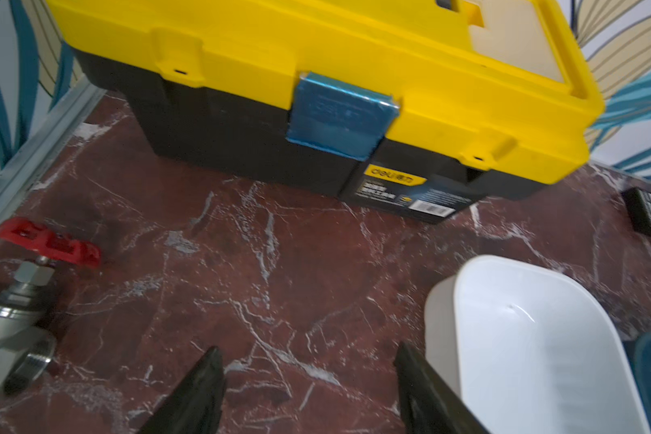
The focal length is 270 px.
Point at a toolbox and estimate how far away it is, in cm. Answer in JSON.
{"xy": [392, 84], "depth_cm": 16.6}
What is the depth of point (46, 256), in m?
0.20
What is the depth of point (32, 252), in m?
0.23
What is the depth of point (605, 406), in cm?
23.8
